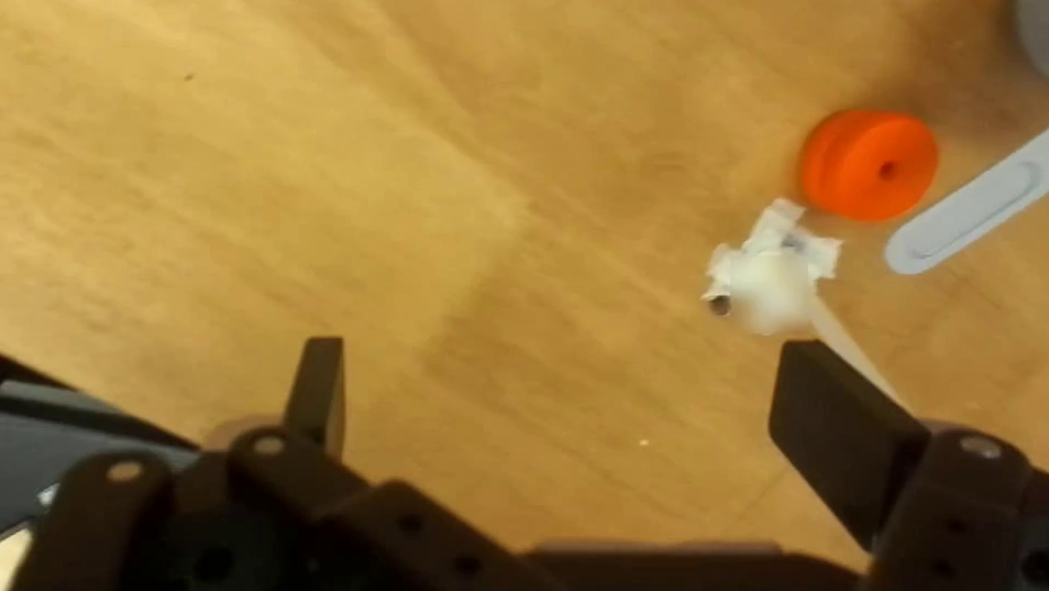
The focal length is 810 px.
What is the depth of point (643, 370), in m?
0.31
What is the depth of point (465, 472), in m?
0.32
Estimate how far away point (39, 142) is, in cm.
24.2
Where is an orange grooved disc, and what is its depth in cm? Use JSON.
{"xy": [871, 167], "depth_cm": 26.6}
